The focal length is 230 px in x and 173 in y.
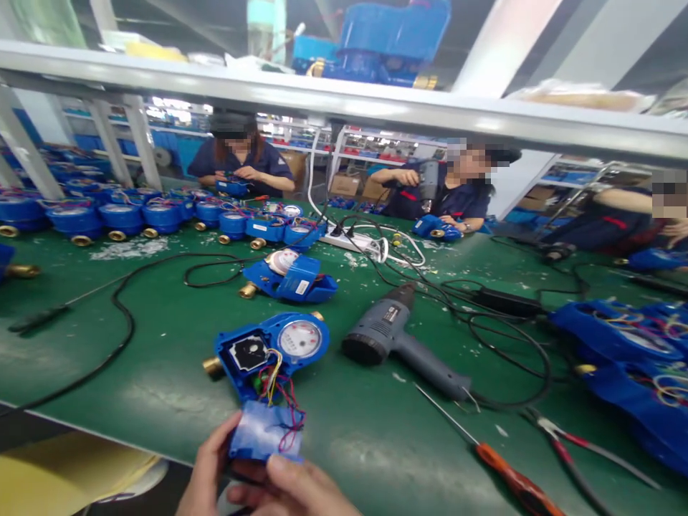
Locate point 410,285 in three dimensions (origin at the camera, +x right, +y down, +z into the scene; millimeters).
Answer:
(145, 86, 548)

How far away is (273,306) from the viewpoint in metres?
0.443

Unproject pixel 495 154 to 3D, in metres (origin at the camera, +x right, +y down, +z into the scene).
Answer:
(0.618, -0.577, 1.069)

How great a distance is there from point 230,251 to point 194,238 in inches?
5.73

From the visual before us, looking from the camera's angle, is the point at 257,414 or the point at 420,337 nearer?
the point at 257,414

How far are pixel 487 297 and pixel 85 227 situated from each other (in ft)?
3.339

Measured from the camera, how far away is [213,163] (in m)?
1.005

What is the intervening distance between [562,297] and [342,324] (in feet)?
2.258

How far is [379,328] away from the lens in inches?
14.47

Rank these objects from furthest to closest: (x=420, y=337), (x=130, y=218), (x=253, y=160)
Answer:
(x=253, y=160) > (x=130, y=218) > (x=420, y=337)

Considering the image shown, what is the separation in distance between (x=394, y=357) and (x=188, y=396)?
0.297 metres

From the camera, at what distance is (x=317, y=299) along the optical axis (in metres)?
0.453

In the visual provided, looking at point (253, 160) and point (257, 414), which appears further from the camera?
point (253, 160)

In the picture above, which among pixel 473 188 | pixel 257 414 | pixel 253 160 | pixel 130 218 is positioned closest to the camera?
pixel 257 414

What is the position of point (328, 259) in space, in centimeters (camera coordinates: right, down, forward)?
(-5.2, 0.5, 67.5)

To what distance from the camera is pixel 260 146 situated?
1.054 meters

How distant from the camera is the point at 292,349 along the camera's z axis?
0.295m

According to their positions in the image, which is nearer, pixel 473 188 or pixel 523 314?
pixel 523 314

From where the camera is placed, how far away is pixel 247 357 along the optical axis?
269 millimetres

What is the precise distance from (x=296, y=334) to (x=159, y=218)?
1.900 ft

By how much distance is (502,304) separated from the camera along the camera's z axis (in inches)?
24.30

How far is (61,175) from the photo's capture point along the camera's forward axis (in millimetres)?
662

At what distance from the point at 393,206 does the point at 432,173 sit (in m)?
0.395
